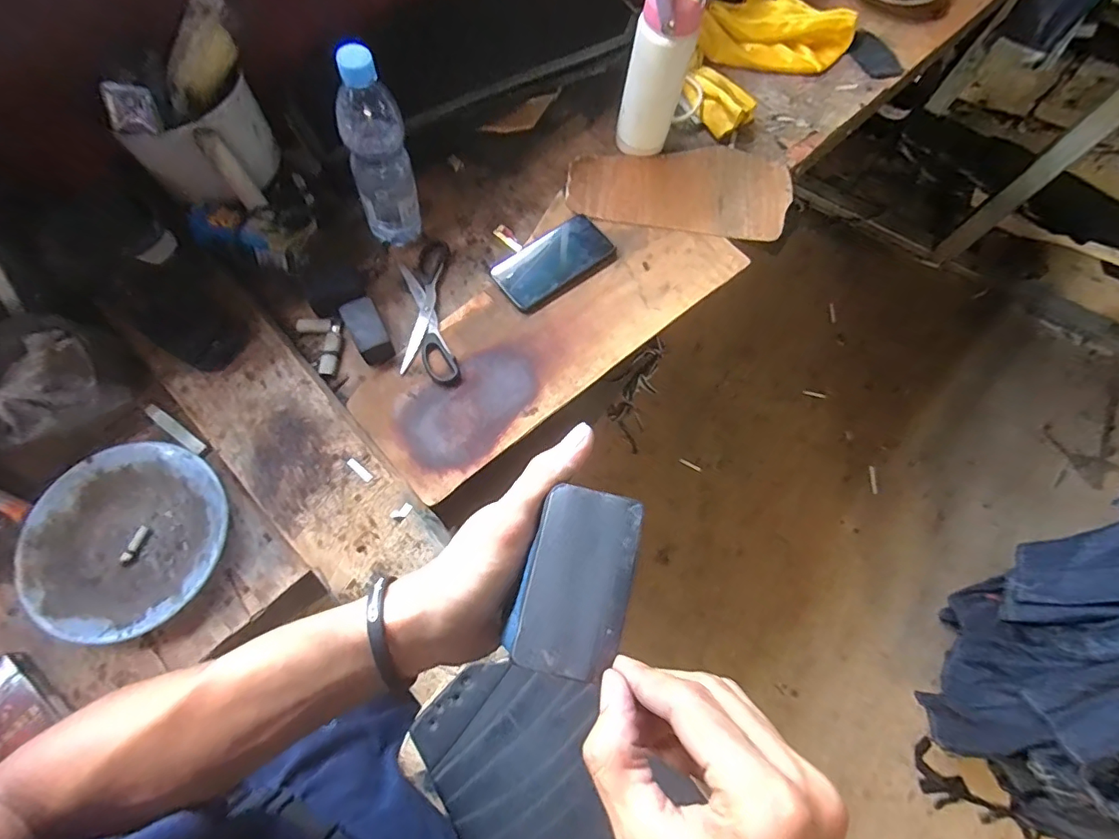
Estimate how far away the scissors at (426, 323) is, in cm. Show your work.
Edges: (439, 241), (438, 385)
True span parallel to the image plane ≈ 18.5 cm
Apparent span = sqrt((439 - 438)^2 + (385 - 241)^2) = 144 px
Focal length ≈ 520 px
Depth = focal length * true span / apparent span = 520 * 18.5 / 144 = 66.8 cm
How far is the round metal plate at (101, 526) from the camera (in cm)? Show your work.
Edges: (16, 543), (226, 543)
True span parallel to the image plane ≈ 21.8 cm
Apparent span = 226 - 16 = 210 px
Depth = focal length * true span / apparent span = 520 * 21.8 / 210 = 54.0 cm
